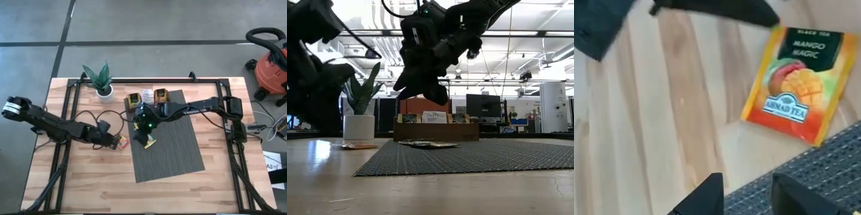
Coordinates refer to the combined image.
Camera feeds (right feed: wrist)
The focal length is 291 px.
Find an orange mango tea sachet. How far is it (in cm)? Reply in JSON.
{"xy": [798, 82], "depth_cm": 20.0}
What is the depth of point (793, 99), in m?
0.200
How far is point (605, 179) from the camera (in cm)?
31.3
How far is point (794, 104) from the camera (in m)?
0.199
